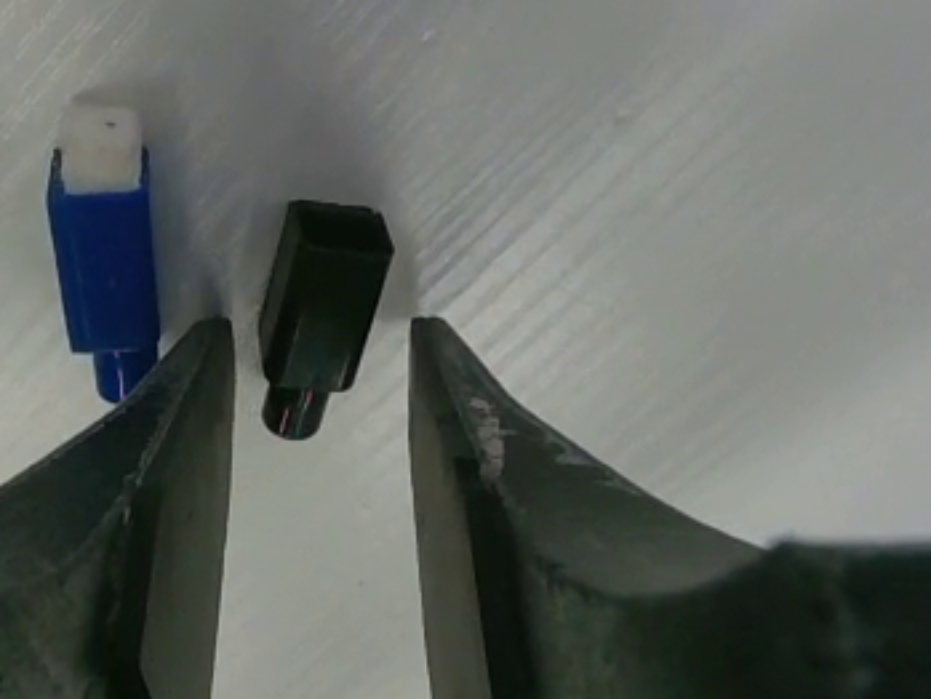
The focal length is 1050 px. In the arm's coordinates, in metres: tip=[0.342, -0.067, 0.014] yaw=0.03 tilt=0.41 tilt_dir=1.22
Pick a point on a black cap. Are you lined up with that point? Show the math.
Black cap: pixel (337, 249)
Where the gripper would land: (317, 340)
Offset right in the picture ≈ 0.002 m
Offset up in the picture ≈ 0.020 m
Picture right, in the arm's axes = (cos(yaw), sin(yaw)) = (cos(0.03), sin(0.03)) = (1.000, 0.030)
Picture up, in the arm's axes = (-sin(yaw), cos(yaw)) = (-0.030, 1.000)
Move = offset right × picture right + offset up × picture up = 0.002 × (1.000, 0.030) + 0.020 × (-0.030, 1.000) = (0.001, 0.020) m
Target = tip + move = (0.342, -0.067) + (0.001, 0.020) = (0.343, -0.047) m
Length of the move = √(0.001² + 0.020²) = 0.02002 m
Lined up (within 0.02 m)? 0.02002 ≥ 0.02, so no
